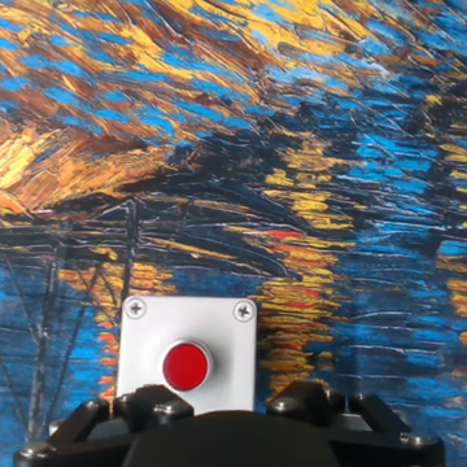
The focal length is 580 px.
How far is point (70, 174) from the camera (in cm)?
38.6
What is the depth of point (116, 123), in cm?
39.1
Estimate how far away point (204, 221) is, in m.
0.383
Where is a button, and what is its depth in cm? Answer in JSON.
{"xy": [186, 369], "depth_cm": 28.4}
